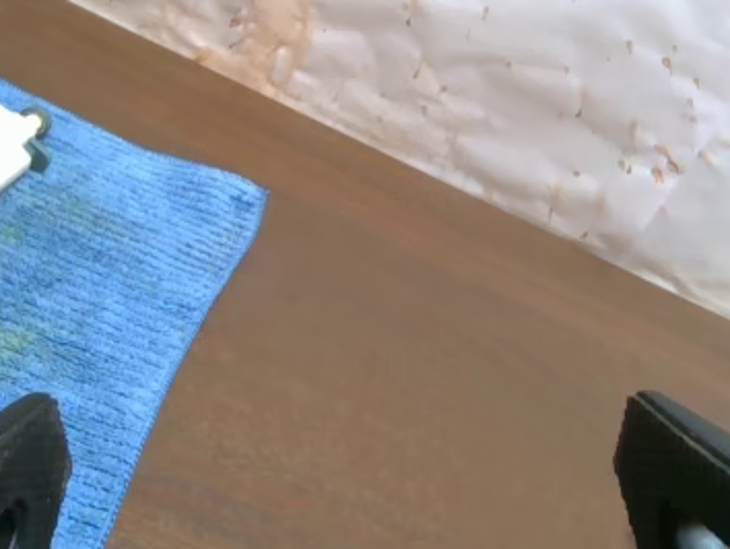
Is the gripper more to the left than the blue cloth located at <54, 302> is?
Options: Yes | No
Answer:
No
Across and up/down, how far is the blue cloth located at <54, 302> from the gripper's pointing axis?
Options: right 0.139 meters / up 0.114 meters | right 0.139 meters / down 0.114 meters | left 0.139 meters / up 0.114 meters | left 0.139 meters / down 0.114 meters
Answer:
left 0.139 meters / down 0.114 meters
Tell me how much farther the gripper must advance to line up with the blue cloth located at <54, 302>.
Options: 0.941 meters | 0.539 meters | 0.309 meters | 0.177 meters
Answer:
0.177 meters
